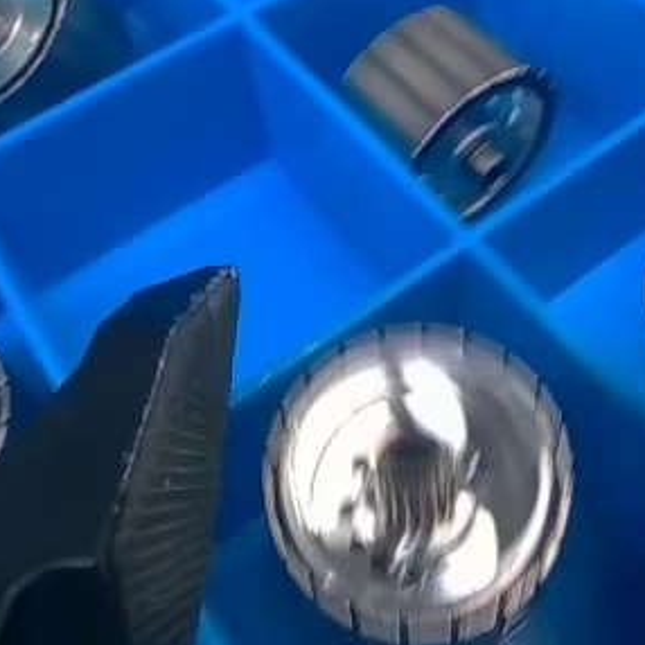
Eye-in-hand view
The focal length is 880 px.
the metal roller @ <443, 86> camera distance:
5.3 in
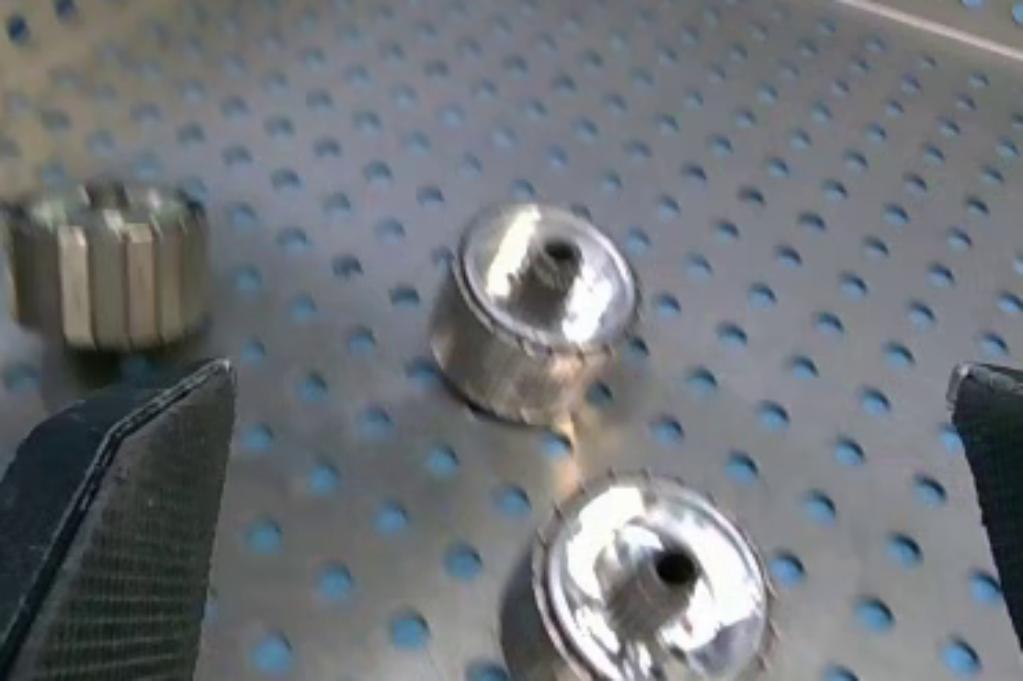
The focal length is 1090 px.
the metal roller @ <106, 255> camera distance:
7.4 in
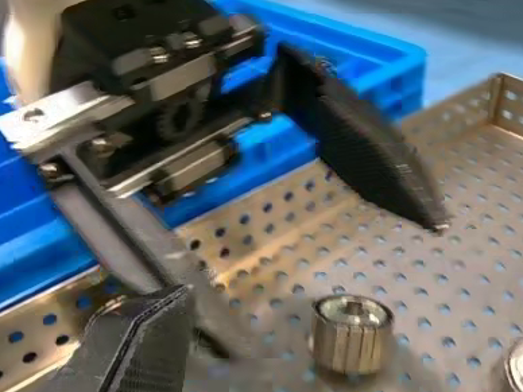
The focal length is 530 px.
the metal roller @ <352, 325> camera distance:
8.3 in
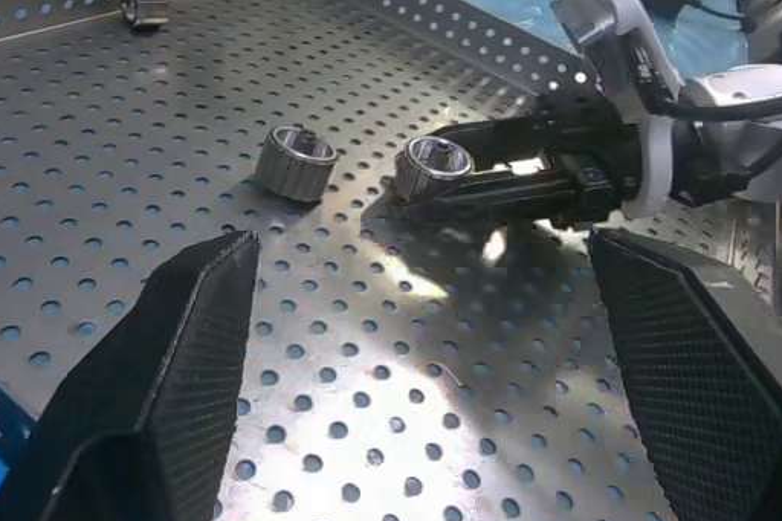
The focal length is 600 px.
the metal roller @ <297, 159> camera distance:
10.2 in
